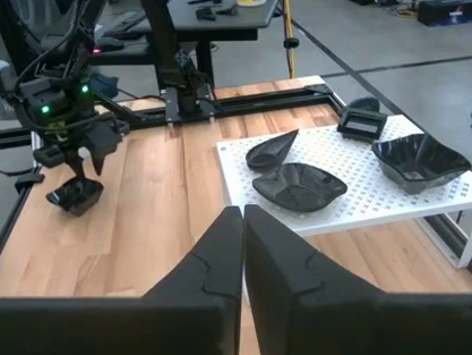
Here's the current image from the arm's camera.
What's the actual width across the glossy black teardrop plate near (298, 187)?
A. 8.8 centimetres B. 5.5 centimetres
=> A
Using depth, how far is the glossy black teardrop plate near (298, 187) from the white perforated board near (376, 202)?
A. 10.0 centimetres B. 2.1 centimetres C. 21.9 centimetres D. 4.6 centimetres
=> A
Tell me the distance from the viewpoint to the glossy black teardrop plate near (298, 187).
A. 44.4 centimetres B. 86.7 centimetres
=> A
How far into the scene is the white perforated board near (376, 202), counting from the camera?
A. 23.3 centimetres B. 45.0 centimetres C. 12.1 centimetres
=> B
